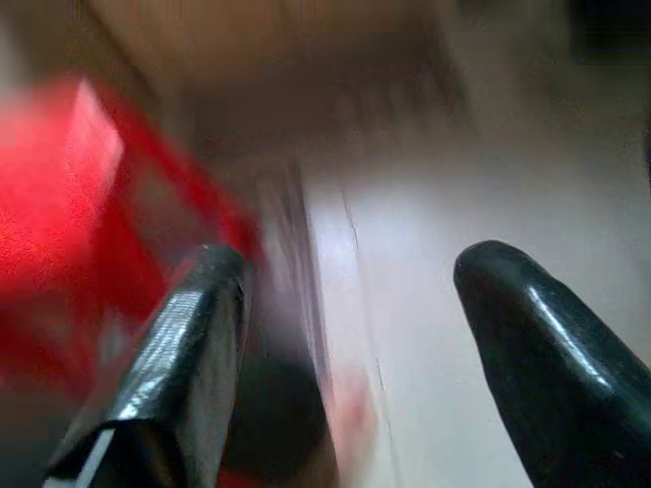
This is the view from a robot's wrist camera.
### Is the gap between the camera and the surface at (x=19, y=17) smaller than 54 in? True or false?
true

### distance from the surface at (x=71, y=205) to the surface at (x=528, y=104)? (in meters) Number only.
0.961

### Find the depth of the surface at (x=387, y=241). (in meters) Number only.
0.877

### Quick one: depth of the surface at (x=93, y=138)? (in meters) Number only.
0.588

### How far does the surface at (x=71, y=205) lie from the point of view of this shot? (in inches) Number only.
20.1

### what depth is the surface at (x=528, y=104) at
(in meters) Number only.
0.977

